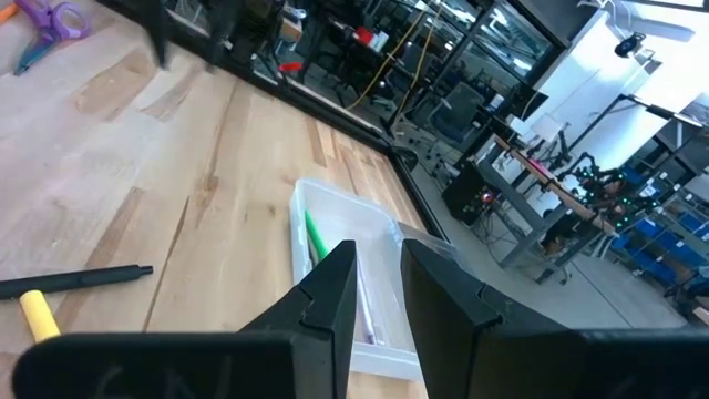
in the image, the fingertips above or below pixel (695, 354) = above
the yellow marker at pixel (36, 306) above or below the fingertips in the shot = below
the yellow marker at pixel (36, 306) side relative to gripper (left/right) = left
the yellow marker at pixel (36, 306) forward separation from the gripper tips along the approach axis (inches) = 2
